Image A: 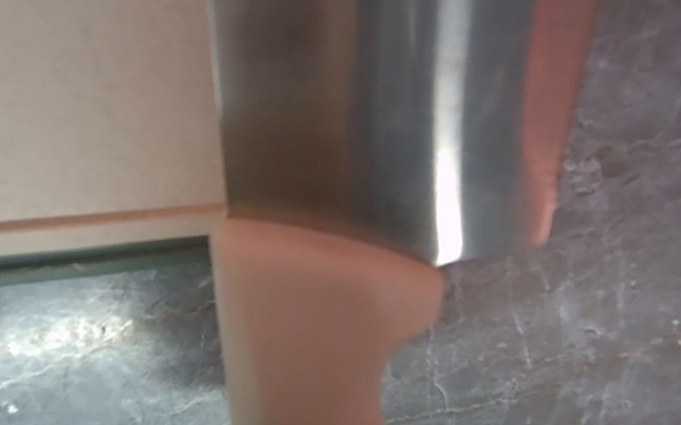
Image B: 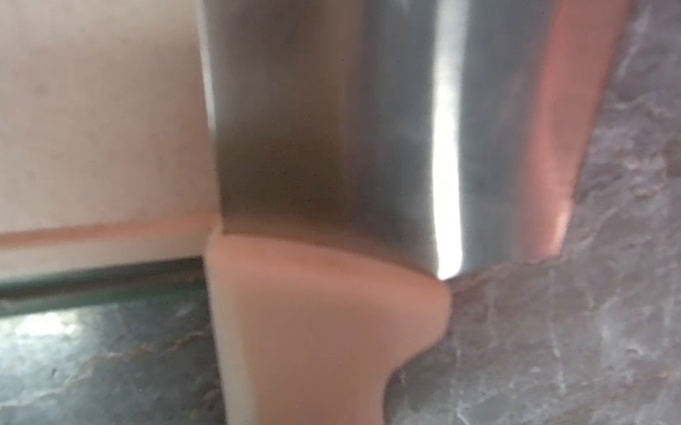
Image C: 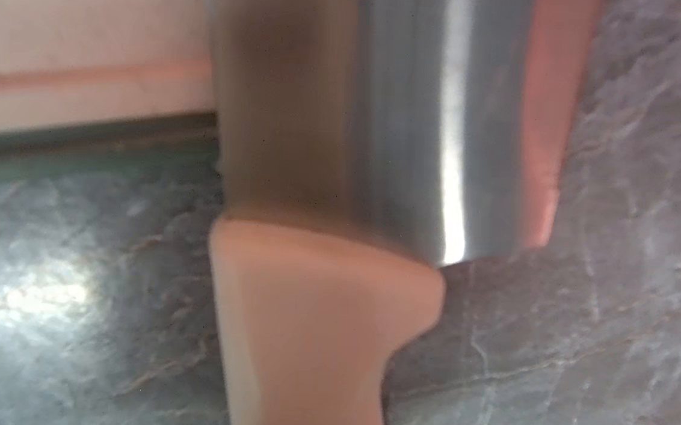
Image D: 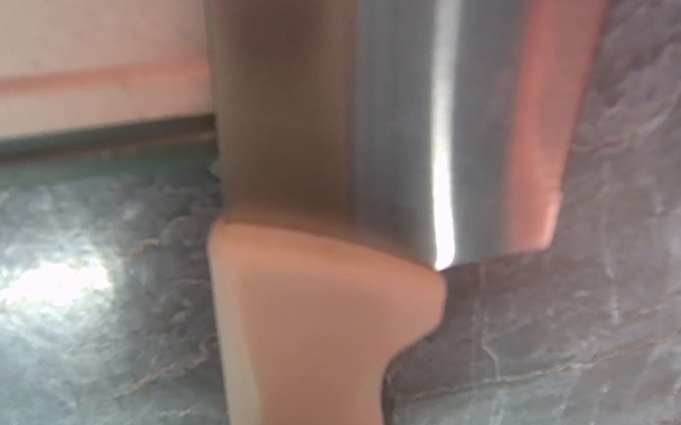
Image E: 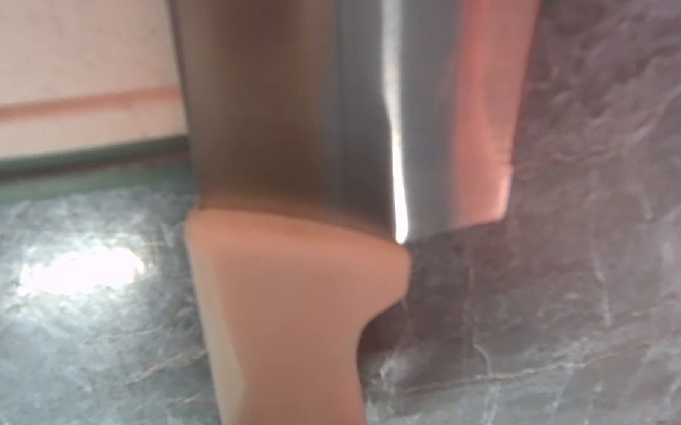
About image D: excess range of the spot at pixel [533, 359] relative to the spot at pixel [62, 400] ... 1 inch
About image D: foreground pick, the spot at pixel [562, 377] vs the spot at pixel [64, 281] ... the spot at pixel [64, 281]
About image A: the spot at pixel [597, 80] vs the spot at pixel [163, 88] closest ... the spot at pixel [163, 88]
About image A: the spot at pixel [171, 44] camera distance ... 3 inches
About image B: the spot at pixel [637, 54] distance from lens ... 3 inches
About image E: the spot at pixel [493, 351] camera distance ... 4 inches
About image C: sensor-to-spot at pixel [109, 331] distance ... 3 inches
